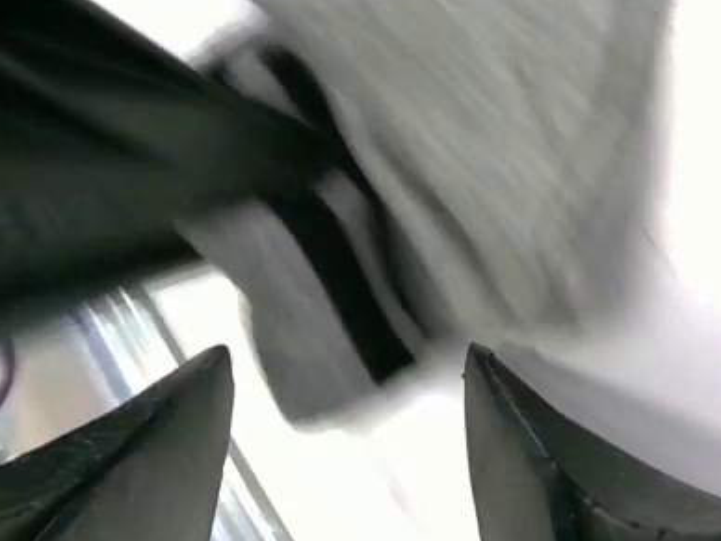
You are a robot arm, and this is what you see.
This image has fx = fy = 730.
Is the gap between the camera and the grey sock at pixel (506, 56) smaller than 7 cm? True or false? false
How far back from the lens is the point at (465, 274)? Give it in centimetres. 14 cm
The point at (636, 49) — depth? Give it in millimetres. 102 mm
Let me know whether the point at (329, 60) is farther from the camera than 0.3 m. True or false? false
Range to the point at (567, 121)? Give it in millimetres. 115 mm
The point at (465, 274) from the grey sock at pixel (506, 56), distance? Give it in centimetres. 4 cm
